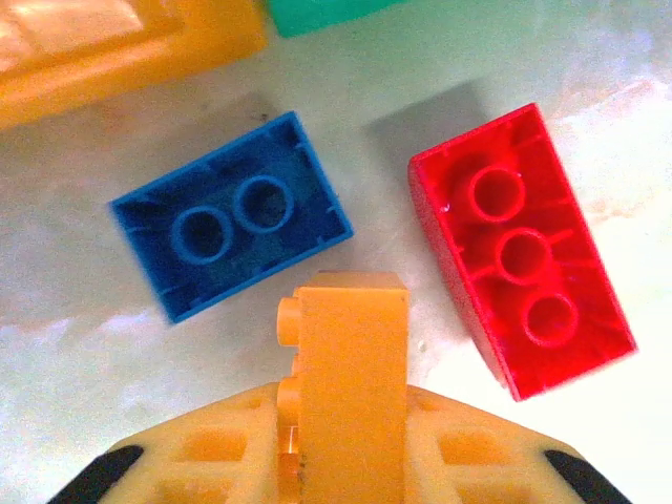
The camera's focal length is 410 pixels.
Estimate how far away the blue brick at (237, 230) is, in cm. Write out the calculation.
Actual span ~ 3.1 cm
Endpoints: (201, 158), (262, 279)
Span in pixels = sqrt((262 - 201)**2 + (279 - 158)**2) = 136 px
Distance from the camera = focal length * actual span / span in pixels = 410 * 3.1 / 136 = 9.3 cm
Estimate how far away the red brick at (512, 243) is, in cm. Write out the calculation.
Actual span ~ 6.3 cm
Endpoints: (466, 133), (570, 380)
Span in pixels = sqrt((570 - 466)**2 + (380 - 133)**2) = 268 px
Distance from the camera = focal length * actual span / span in pixels = 410 * 6.3 / 268 = 9.6 cm
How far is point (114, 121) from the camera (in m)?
0.12
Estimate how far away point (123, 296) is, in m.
0.12
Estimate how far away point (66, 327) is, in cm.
11.8
